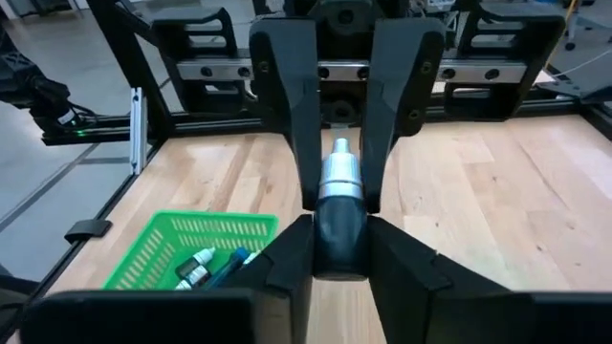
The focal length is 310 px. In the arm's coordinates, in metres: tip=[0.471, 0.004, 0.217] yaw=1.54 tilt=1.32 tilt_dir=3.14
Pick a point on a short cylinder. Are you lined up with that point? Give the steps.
Short cylinder: pixel (340, 187)
Going straight down, the gripper lands at: (337, 226)
Error right in the image: about 0.002 m
Error up in the image: about 0.000 m
Image right, in the arm's axes = (cos(yaw), sin(yaw)) = (cos(1.54), sin(1.54)) = (0.031, 1.000)
Image up, in the arm's axes = (-sin(yaw), cos(yaw)) = (-1.000, 0.031)
Move = error right * image right + error up * image up = 0.002 * (0.031, 1.000) + 0.000 * (-1.000, 0.031) = (0.000, 0.002) m
New position = tip + move = (0.471, 0.004) + (0.000, 0.002) = (0.471, 0.006) m
Length of the move = sqrt(0.000^2 + 0.002^2) = 0.002 m
Lined up (within 0.02 m)? 0.002 < 0.02, so yes
